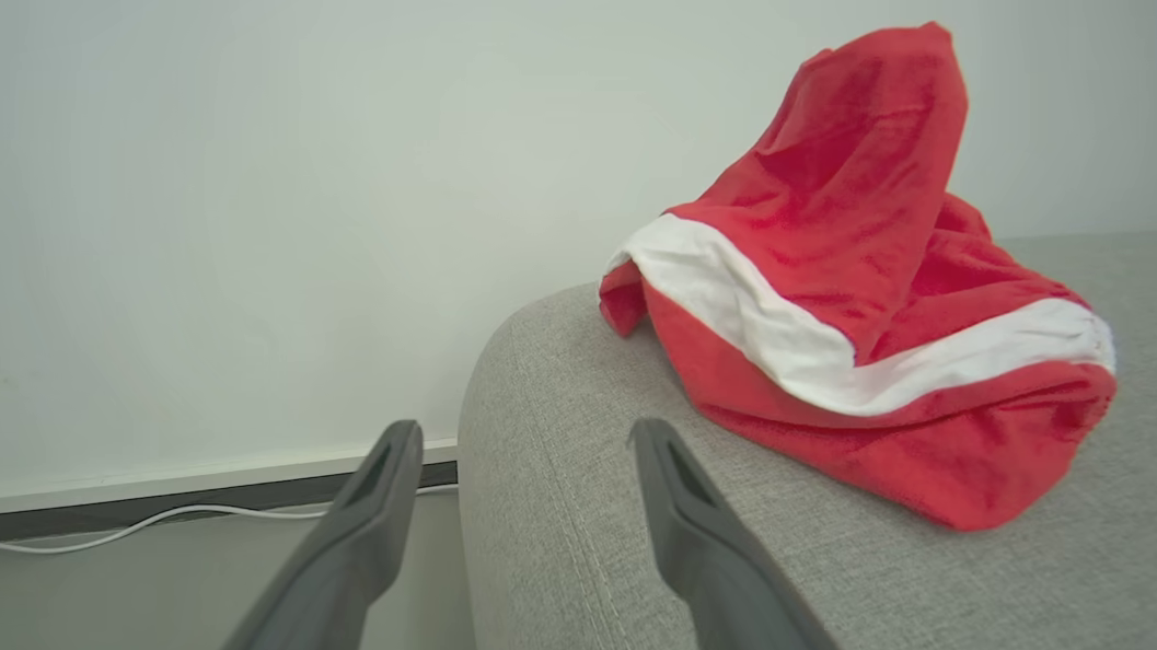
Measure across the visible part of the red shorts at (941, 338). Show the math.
Real size: about 17.5 cm
Endpoints: (749, 149), (1069, 465)
Apparent size = sqrt((1069 - 749)^2 + (465 - 149)^2) = 450 px
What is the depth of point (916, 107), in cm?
18.1
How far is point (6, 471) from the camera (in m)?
0.56
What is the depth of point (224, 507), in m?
0.61
